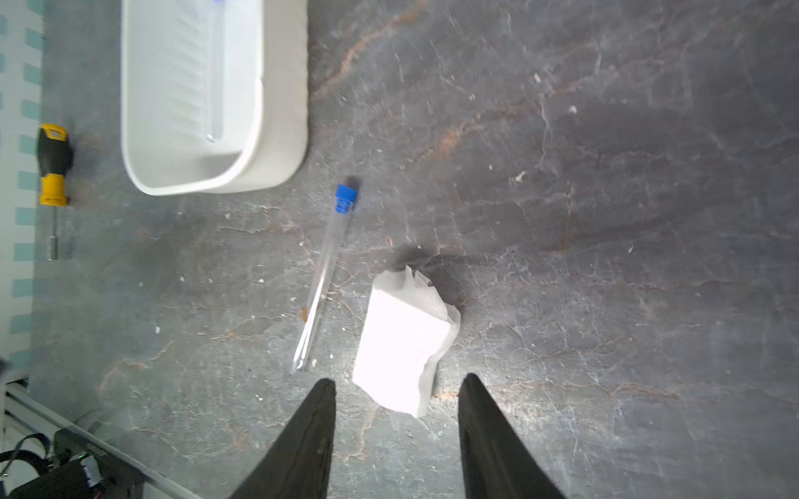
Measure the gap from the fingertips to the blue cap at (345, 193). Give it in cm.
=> Around 15.8 cm.
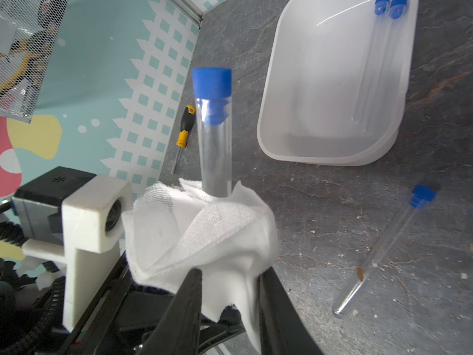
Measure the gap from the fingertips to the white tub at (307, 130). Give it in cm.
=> Around 26.9 cm.
